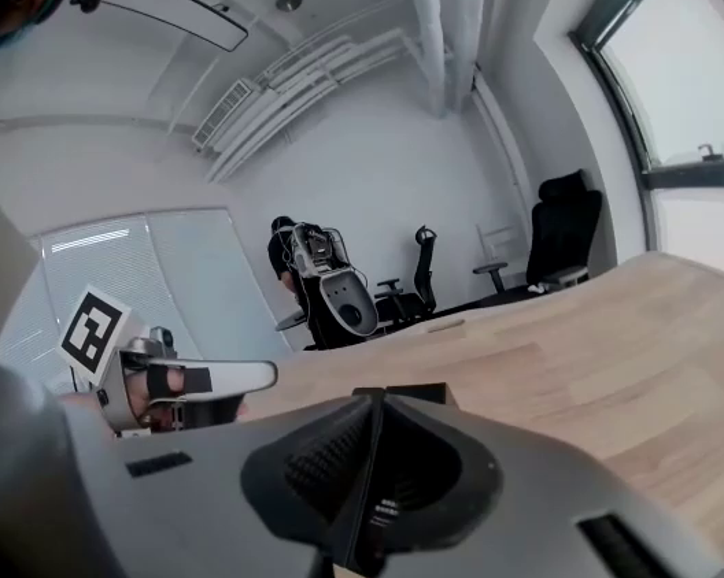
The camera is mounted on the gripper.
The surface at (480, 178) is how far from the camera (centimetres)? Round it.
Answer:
167cm
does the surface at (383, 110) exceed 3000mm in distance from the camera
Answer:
No
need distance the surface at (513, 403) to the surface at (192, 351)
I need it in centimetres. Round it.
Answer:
247cm
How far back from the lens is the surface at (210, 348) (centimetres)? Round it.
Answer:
190cm
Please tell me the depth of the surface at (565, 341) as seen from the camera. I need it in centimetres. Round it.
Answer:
26cm
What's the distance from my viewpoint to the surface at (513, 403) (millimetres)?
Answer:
220mm
